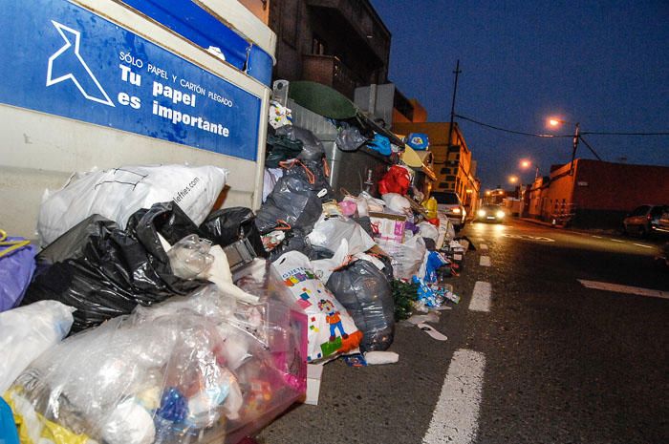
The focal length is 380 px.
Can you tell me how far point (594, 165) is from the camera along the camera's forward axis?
24938 mm

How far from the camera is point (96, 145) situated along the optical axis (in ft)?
6.21

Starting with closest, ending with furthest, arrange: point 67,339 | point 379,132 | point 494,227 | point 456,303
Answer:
point 67,339, point 456,303, point 379,132, point 494,227

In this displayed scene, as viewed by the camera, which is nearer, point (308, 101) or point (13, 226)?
point (13, 226)

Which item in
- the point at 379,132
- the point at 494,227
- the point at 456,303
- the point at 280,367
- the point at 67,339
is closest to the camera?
the point at 67,339

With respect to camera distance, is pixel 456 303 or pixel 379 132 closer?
pixel 456 303

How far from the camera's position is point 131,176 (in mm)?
1833

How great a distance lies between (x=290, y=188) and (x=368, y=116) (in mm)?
2601

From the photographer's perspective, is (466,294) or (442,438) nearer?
(442,438)

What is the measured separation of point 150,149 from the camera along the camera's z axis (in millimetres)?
2141

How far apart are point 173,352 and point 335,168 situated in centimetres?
350

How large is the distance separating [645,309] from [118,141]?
5.32m

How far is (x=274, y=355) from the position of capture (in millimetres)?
1570

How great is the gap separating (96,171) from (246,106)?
1.22 meters

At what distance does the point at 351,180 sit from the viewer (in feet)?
16.1

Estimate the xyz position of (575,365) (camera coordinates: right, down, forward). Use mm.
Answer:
(1678, 997, 2637)

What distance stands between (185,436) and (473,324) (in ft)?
9.19

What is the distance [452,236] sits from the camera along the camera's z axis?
6996 mm

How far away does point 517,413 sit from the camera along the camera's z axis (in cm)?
199

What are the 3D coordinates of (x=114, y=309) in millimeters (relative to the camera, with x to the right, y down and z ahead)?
(-879, 351, 1514)

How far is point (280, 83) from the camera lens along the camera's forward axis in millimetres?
4180

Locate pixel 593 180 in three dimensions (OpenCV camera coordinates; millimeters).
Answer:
(17041, -2699, 24906)

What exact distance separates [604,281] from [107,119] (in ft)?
21.6
